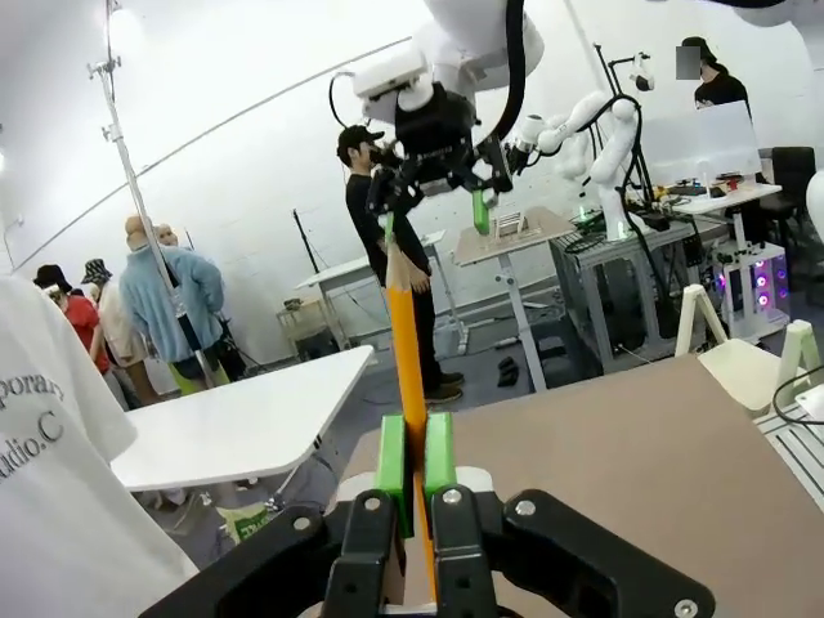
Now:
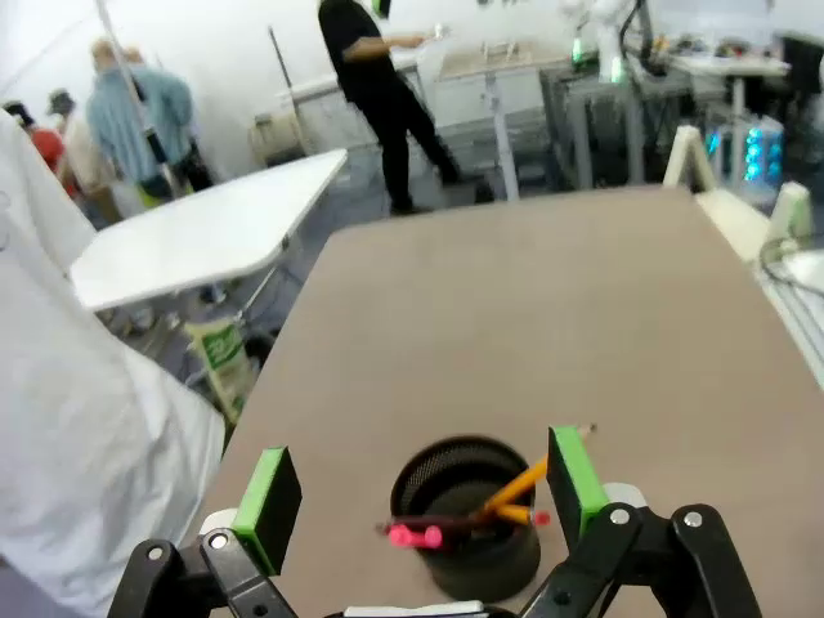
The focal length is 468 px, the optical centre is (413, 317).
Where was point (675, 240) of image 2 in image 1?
[686, 412]
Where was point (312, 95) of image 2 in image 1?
[338, 279]
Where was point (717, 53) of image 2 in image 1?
[713, 194]
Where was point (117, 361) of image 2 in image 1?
[163, 551]
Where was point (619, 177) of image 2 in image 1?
[637, 335]
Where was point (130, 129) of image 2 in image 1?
[163, 308]
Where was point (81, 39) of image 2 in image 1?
[117, 209]
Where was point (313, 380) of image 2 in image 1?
hidden
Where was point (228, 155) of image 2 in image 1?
[257, 337]
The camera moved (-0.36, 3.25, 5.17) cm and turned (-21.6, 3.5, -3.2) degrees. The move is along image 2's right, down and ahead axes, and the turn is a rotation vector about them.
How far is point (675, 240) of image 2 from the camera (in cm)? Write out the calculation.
Same point in image 1: (686, 412)
Lens distortion: too large to triangulate
Depth by eye: about 54.7 cm
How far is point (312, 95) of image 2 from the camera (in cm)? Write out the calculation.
Same point in image 1: (338, 279)
Lens distortion: too large to triangulate
Depth by eye: about 372.1 cm
